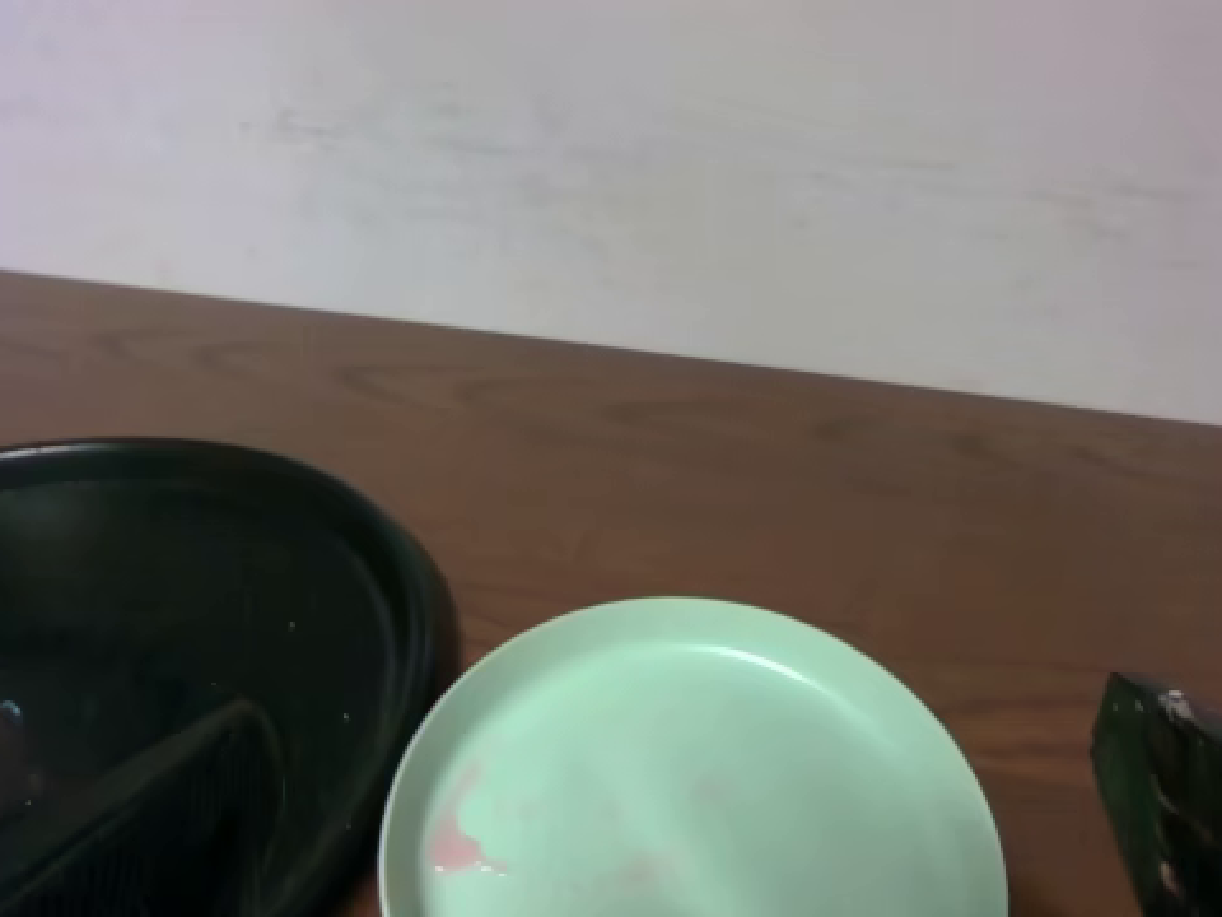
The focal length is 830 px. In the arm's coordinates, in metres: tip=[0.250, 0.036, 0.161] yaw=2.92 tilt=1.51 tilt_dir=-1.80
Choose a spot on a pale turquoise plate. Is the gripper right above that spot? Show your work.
Pale turquoise plate: pixel (678, 762)
Spot straight below the gripper: below the picture
Error right in the picture ≈ 0.014 m
Error up in the picture ≈ 0.138 m
Picture right, in the arm's axes = (cos(yaw), sin(yaw)) = (cos(2.92), sin(2.92)) = (-0.976, 0.220)
Picture up, in the arm's axes = (-sin(yaw), cos(yaw)) = (-0.220, -0.976)
Move = error right × picture right + error up × picture up = 0.014 × (-0.976, 0.220) + 0.138 × (-0.220, -0.976) = (-0.044, -0.132) m
Goal = tip + move = (0.250, 0.036) + (-0.044, -0.132) = (0.206, -0.096) m
Length of the move = √((-0.044)² + (-0.132)²) = 0.139 m
Lined up (within 0.02 m)? 0.139 ≥ 0.02, so no
